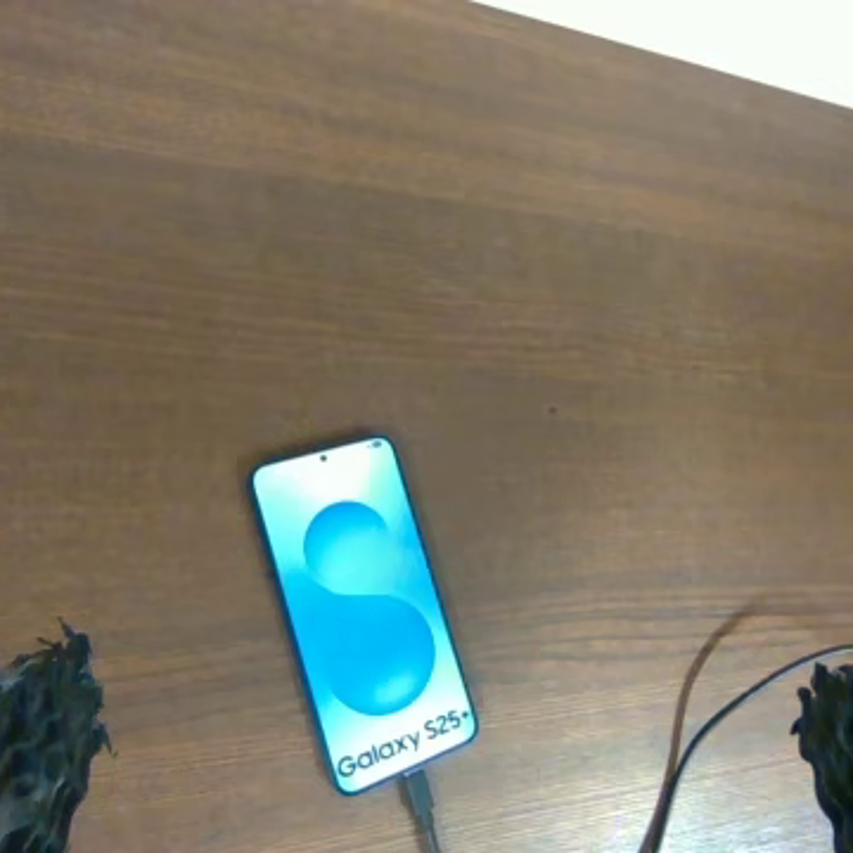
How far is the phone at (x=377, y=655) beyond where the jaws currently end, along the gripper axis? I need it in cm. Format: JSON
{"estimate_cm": 21.0}
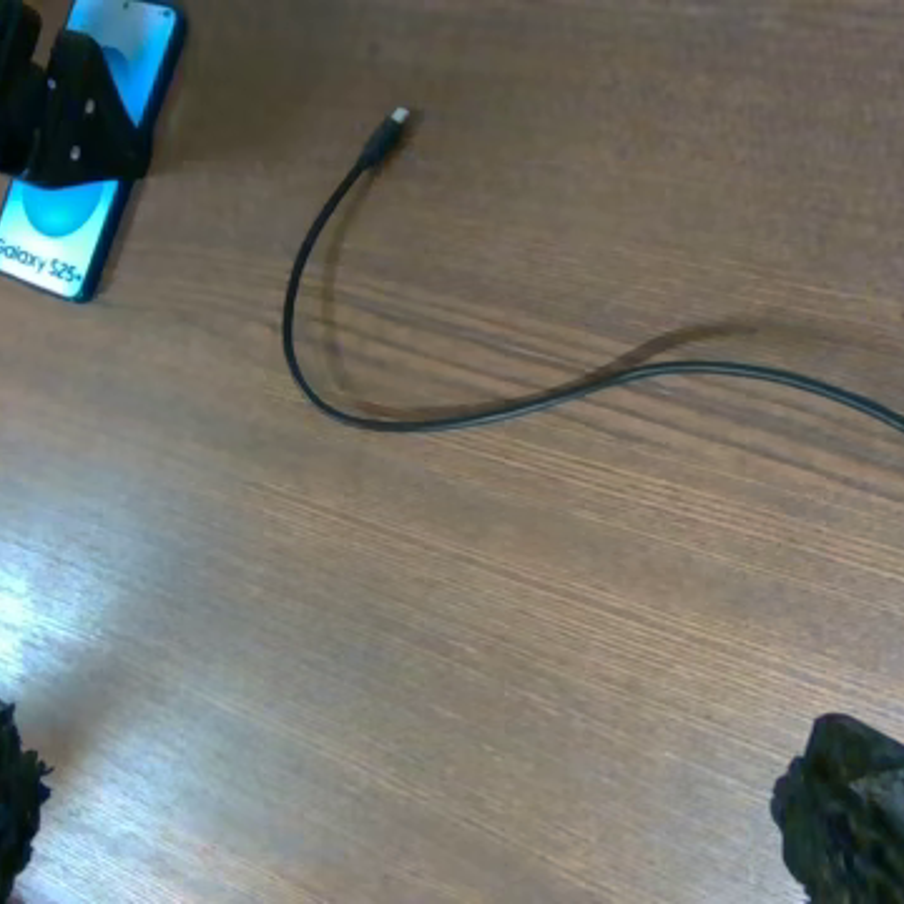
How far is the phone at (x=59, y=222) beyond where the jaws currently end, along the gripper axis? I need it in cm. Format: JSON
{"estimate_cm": 36.1}
